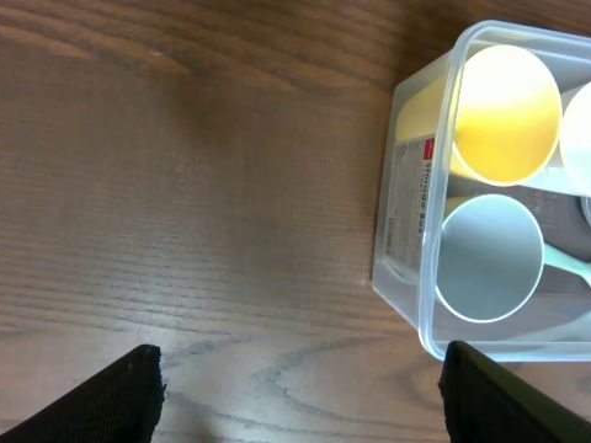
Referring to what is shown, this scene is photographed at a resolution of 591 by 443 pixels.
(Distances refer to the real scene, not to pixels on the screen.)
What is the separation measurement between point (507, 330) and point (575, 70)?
0.17m

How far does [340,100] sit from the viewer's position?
0.962 ft

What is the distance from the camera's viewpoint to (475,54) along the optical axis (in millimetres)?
213

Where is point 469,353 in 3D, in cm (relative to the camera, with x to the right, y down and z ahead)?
(3.7, 2.8, 8.4)

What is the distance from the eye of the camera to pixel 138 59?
0.851 ft

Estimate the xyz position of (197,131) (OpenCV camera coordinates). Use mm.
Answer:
(-66, -61, 273)

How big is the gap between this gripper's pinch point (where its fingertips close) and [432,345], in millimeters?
151

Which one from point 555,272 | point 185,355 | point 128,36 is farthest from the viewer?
point 555,272

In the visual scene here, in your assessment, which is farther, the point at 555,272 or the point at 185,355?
the point at 555,272

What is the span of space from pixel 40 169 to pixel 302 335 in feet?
0.70

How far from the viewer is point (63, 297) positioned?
0.27 metres

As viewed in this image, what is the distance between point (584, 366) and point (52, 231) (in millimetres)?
470

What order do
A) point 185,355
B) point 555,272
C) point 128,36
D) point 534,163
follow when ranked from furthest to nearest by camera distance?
point 555,272, point 185,355, point 128,36, point 534,163

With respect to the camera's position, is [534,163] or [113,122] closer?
[534,163]

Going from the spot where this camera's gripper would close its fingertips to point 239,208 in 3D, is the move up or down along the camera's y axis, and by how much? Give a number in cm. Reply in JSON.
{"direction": "up", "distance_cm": 4.4}

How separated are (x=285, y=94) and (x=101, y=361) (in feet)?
0.74

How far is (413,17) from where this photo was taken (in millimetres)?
299

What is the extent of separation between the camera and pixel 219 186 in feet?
0.92

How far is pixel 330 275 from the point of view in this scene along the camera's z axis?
1.006 ft

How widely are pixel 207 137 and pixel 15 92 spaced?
118 mm

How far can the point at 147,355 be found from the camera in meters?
0.09

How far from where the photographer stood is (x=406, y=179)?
0.880ft

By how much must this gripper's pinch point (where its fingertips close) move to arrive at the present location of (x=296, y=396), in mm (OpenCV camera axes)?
(1, 102, 217)

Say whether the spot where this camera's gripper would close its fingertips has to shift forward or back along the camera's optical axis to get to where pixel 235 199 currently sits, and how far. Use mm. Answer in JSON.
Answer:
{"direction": "forward", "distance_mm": 189}

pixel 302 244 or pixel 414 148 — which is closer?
pixel 414 148

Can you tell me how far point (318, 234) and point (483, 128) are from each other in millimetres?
134

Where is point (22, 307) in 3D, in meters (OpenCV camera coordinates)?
(-0.179, 0.056, 0.260)
